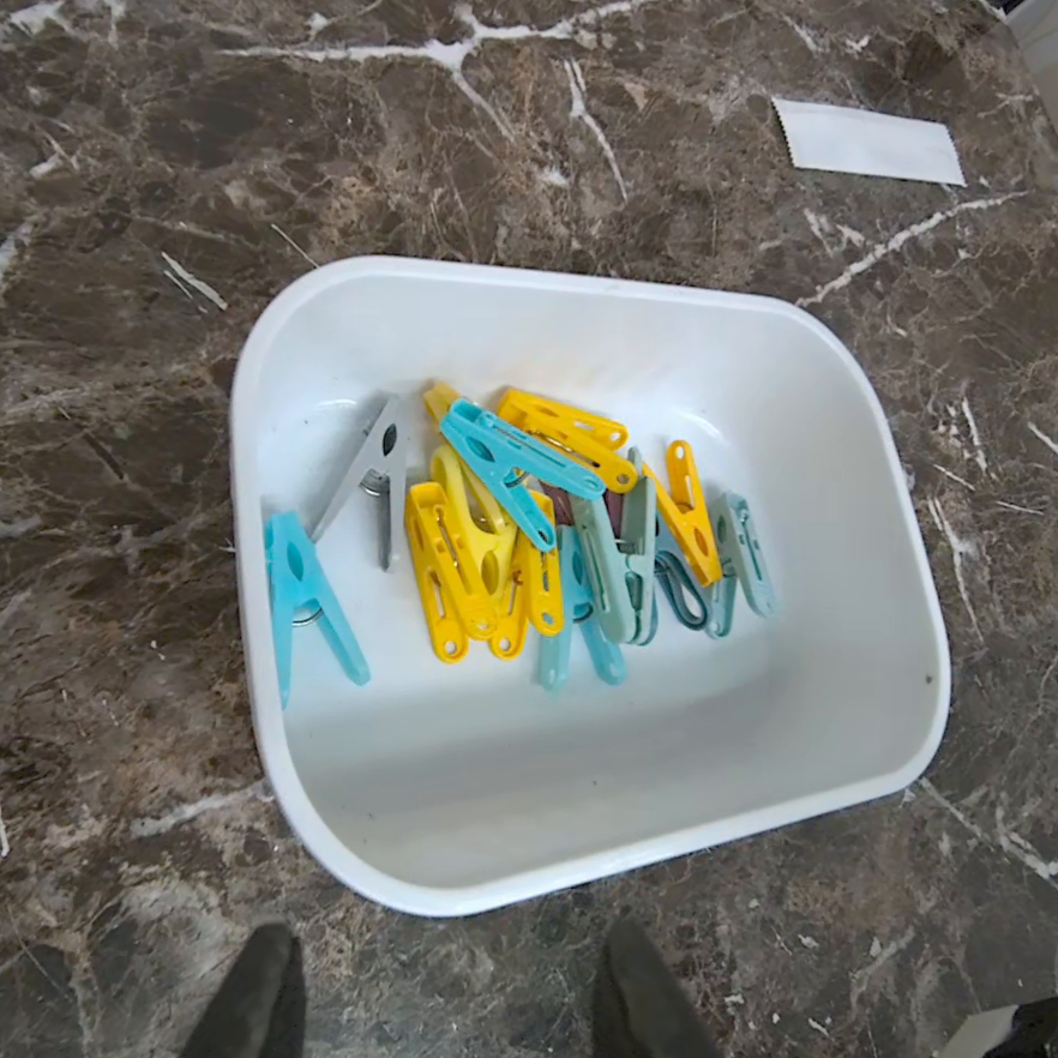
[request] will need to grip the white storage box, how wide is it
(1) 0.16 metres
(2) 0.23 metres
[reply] 1
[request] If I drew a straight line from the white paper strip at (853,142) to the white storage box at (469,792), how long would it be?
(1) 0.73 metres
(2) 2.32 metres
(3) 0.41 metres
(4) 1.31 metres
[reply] 3
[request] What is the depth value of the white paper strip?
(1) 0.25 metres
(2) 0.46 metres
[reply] 2
